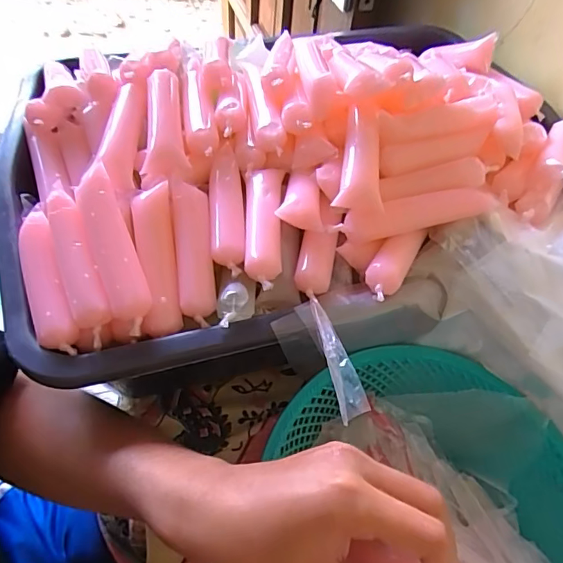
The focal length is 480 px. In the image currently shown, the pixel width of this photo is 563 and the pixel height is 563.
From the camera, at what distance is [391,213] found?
13.90 inches

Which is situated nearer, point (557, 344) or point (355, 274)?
point (557, 344)

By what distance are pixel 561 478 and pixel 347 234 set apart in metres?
0.228

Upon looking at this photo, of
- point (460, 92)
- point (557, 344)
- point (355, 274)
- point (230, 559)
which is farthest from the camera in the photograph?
point (460, 92)

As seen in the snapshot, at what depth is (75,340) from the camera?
312mm

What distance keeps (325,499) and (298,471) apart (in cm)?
2.4

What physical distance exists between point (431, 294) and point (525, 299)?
60mm

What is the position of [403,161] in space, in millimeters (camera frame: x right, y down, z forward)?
(95, -93, 372)

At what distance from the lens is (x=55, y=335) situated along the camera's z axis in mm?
304

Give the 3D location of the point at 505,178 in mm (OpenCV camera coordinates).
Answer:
(187, -86, 399)

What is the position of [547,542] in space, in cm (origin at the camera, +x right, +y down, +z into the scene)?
(19.4, 19.0, 34.8)

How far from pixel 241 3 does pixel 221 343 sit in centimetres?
119.9

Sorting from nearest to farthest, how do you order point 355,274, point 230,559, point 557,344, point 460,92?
point 230,559
point 557,344
point 355,274
point 460,92

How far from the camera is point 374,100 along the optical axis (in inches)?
14.37

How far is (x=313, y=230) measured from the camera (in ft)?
1.151

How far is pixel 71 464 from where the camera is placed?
0.300 metres

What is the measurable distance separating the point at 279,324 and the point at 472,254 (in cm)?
14.7

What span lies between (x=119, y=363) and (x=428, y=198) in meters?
0.247

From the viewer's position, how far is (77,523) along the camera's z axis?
0.456 m

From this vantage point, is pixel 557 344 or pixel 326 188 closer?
pixel 557 344

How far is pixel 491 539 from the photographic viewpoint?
0.351 meters

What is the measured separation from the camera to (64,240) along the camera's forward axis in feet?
1.079
